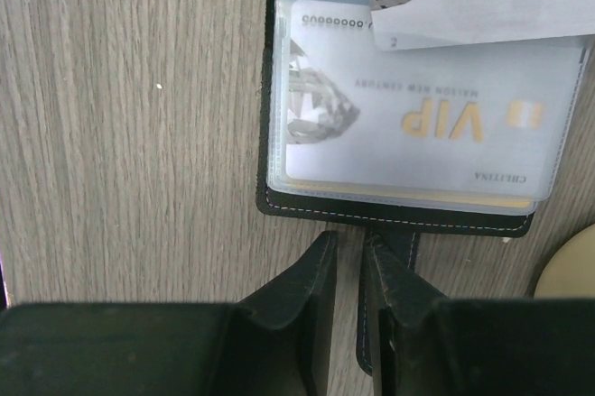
Question: Check whether the silver VIP credit card near (421, 120) lies right of the TCP. Answer in JSON.
Answer: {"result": true}

Question: How far away along the pointing direction is the silver VIP credit card near (421, 120) from the gripper fingertips in inches? Answer in JSON.
Answer: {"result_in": 0.6}

